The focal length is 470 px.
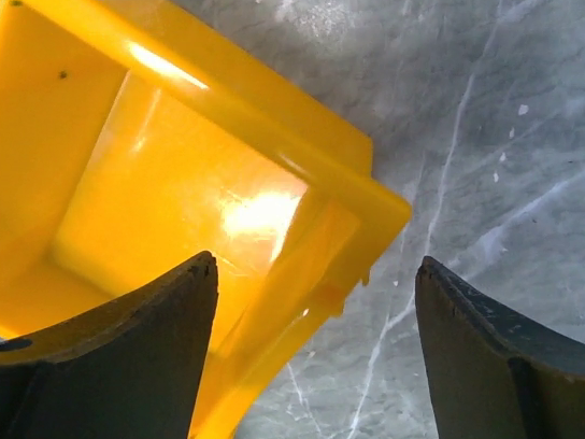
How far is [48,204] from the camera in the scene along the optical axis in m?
0.207

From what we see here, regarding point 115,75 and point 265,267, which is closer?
point 115,75

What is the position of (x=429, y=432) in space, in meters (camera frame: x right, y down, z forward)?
(0.078, 0.119, 0.257)

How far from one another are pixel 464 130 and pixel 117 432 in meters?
0.158

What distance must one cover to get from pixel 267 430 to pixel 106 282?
12.6 cm

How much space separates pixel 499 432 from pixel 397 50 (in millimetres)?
143

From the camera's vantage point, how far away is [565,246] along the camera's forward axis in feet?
0.641

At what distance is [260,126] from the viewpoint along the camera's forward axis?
115 mm

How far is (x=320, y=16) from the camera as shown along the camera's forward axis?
0.174 meters

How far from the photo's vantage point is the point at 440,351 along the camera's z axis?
10.9 cm

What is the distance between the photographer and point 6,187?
0.167 m

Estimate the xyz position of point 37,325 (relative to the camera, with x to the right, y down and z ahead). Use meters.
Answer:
(-0.110, 0.046, 0.213)

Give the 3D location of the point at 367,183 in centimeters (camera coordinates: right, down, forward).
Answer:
(1.9, -0.9, 11.8)

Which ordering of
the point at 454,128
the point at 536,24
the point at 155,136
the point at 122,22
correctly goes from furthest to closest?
the point at 155,136 → the point at 454,128 → the point at 536,24 → the point at 122,22

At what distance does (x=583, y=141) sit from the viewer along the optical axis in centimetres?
17.5

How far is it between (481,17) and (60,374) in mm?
169

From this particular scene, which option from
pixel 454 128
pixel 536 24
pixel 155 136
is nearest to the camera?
pixel 536 24

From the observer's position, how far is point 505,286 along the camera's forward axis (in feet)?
0.686

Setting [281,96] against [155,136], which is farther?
[155,136]

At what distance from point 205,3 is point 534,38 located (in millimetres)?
125

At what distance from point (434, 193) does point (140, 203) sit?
0.134 m

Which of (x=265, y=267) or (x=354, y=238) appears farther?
(x=265, y=267)

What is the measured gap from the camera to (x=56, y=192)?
20.6cm
